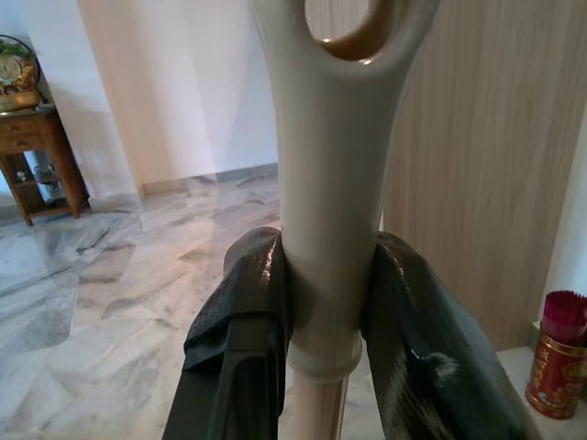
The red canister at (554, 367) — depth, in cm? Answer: 79.7 cm.
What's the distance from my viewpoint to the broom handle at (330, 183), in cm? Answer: 6.7 cm.
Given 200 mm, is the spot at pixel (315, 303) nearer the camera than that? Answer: Yes.
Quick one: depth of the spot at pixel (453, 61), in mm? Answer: 716 mm.
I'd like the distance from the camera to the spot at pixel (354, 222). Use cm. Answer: 7.2 cm.
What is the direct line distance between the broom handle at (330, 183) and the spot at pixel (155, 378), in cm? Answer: 121.4 cm.
